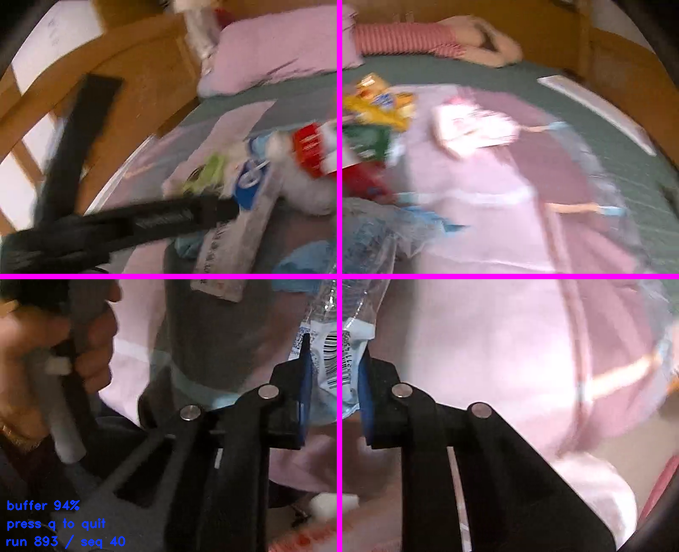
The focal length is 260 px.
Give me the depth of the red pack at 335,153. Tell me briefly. 189 millimeters or so.
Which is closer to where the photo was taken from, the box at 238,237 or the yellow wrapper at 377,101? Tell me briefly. I'd say the box.
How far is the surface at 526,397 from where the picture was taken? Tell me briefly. It's 136 millimeters away.
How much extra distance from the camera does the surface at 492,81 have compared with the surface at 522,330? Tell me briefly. 306 millimeters.
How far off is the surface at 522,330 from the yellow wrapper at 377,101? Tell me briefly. Around 343 millimeters, point to point.
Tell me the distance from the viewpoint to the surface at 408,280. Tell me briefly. Roughly 197 millimeters from the viewpoint.
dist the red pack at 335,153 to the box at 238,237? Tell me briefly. My estimate is 106 millimeters.
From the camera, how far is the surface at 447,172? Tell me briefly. Approximately 265 millimeters.
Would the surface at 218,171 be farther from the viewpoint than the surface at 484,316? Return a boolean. True
